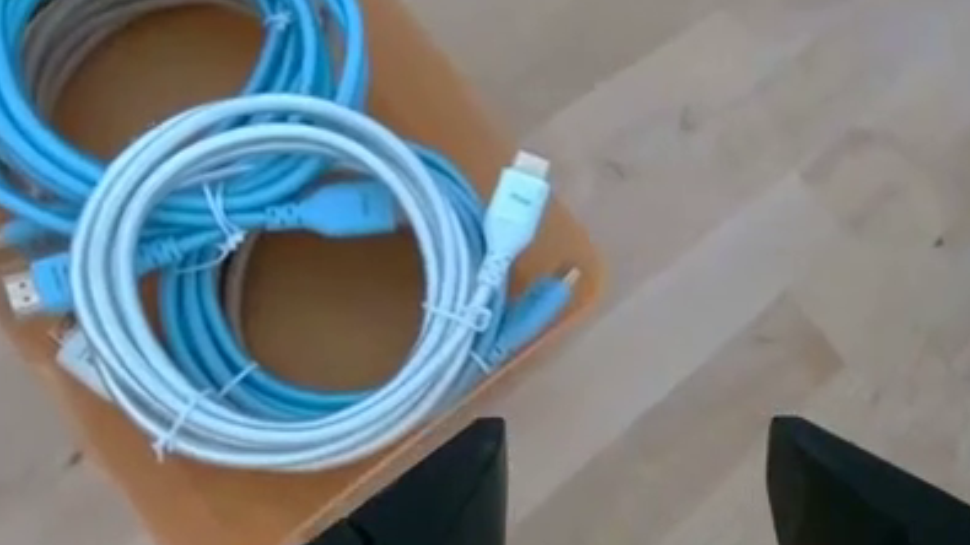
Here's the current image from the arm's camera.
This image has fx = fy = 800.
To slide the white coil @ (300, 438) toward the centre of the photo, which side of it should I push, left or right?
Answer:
left
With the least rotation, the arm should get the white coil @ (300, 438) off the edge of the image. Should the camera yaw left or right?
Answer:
right
